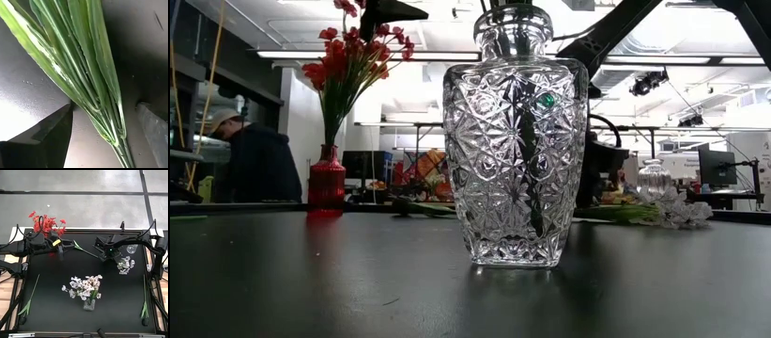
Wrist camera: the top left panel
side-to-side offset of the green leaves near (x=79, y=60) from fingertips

Left: 20 mm

